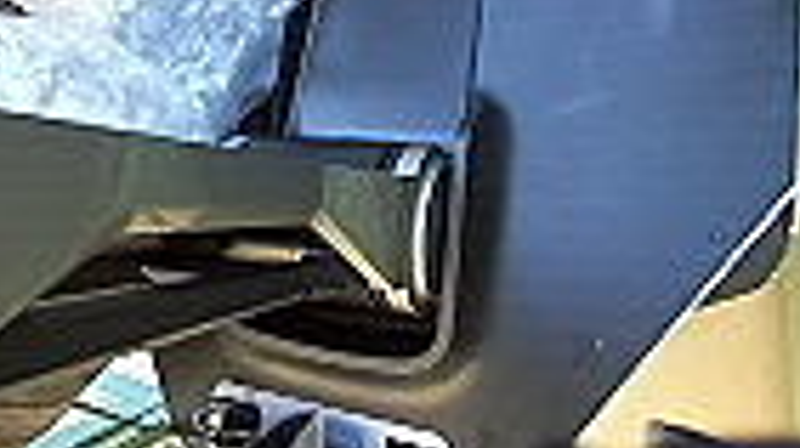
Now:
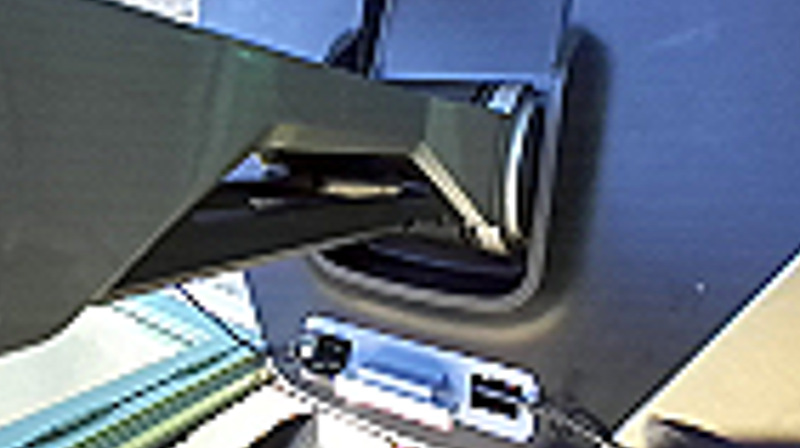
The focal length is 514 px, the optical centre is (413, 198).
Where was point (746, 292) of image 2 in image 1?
[642, 345]
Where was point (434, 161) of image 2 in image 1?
[333, 228]
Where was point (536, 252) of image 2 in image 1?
[445, 314]
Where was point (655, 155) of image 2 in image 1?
[555, 215]
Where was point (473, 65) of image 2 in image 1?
[386, 124]
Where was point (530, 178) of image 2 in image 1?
[439, 238]
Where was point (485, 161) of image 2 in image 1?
[388, 225]
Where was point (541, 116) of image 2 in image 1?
[446, 179]
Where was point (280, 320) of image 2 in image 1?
[186, 388]
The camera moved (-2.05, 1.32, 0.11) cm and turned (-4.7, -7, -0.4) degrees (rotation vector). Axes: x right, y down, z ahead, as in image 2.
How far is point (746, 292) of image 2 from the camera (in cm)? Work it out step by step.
Match in image 1: (642, 345)
Lens distortion: small
With the camera's turn undone = (642, 345) rotated by (4.7, 7, 0.4) degrees = (715, 310)
Disparity in x = 715 - 746 = -31 px
Pixels from centre = 715 - 413 = 302 px
Depth = (focal length × move right - pixels from centre × move ahead) / disparity = (514 × (-2.05) - 302 × 0.11) / (-31) = (-1053.7 - 33.22) / (-31) = -1086.92 / (-31) = 35.1 cm
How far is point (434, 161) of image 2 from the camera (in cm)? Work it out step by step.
Match in image 1: (333, 228)
Lens distortion: small
With the camera's turn undone = (333, 228) rotated by (4.7, 7, 0.4) degrees = (396, 185)
Disparity in x = 396 - 434 = -38 px
Pixels from centre = 396 - 413 = -17 px
Depth = (focal length × move right - pixels from centre × move ahead) / disparity = (514 × (-2.05) - (-17) × 0.11) / (-38) = (-1053.7 - (-1.87)) / (-38) = -1051.83 / (-38) = 27.7 cm
